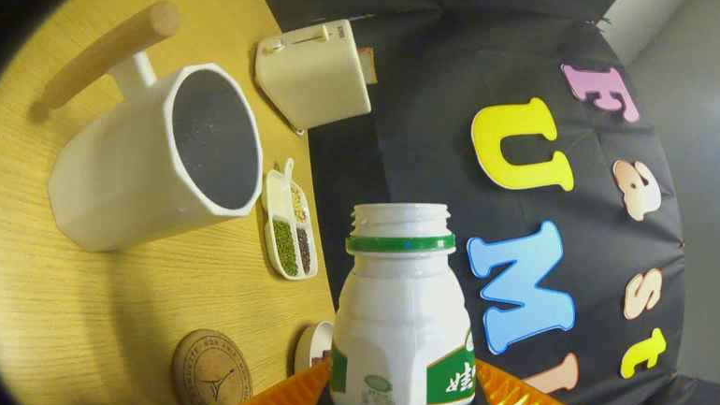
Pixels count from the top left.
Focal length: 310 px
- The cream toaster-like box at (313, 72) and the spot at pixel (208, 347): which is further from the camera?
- The cream toaster-like box at (313, 72).
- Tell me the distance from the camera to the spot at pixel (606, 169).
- 63.6cm.
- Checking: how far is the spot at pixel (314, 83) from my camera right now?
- 41.3cm.
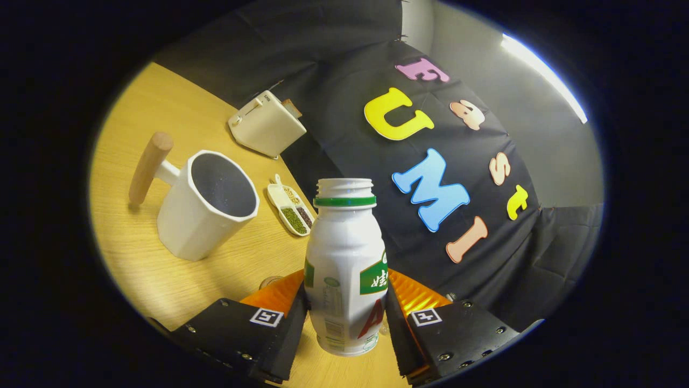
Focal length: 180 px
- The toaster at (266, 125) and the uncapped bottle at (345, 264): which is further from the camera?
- The toaster.
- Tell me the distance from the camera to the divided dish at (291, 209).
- 39.0cm.
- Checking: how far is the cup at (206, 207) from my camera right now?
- 8.7cm.
